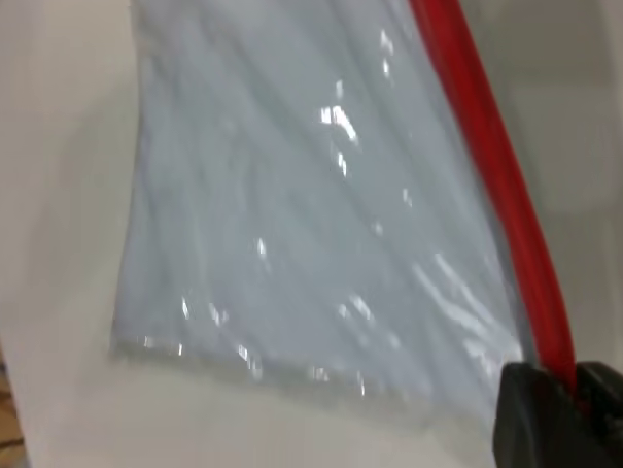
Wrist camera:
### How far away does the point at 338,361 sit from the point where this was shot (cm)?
Maybe 21.0 cm.

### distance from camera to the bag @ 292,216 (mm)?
Maybe 232 mm.

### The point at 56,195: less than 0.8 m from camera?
yes

